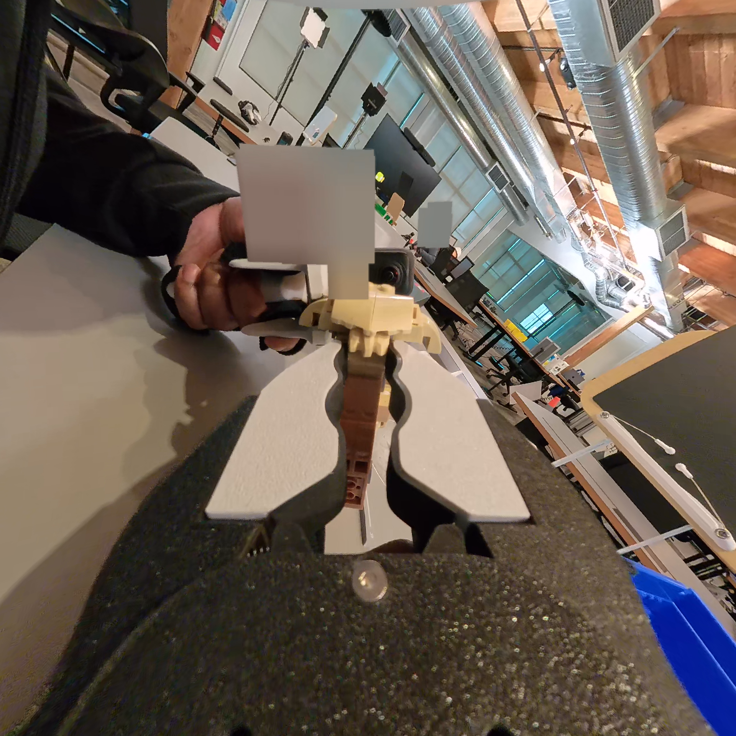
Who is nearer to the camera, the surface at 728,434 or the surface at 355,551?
surface at 355,551
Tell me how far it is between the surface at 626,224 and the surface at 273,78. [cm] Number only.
530
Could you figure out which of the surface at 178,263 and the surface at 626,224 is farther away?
surface at 626,224
